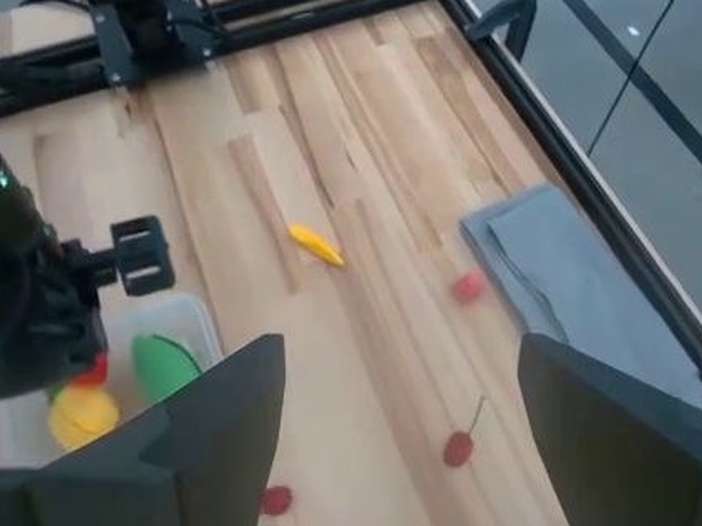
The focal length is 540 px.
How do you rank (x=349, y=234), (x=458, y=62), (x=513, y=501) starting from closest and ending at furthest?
(x=513, y=501)
(x=349, y=234)
(x=458, y=62)

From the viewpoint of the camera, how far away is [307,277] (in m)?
0.524

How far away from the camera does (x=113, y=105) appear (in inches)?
24.73

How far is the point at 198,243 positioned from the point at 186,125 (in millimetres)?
157

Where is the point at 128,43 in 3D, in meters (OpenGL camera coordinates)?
(-0.259, 0.256, -0.627)

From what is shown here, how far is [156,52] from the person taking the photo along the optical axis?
62.9cm

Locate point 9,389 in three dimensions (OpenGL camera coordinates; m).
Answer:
(-0.183, -0.068, -0.290)

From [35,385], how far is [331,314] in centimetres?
26.0

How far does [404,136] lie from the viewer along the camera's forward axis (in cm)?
60.2

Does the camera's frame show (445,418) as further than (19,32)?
No

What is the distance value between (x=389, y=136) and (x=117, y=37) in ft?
1.144

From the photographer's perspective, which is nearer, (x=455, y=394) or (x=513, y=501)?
(x=513, y=501)

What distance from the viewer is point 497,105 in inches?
24.41

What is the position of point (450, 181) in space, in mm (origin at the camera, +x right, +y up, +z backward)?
(107, 87, -573)

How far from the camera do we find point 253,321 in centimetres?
50.5

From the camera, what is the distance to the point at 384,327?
50.0 cm

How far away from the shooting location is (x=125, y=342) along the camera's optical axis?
495 millimetres

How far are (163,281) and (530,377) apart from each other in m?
0.309

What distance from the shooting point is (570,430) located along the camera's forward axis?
86 millimetres

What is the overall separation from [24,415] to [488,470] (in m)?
0.398

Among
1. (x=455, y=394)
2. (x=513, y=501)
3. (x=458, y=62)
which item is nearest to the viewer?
(x=513, y=501)

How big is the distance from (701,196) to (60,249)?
173.2 centimetres

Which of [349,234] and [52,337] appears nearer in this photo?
[52,337]
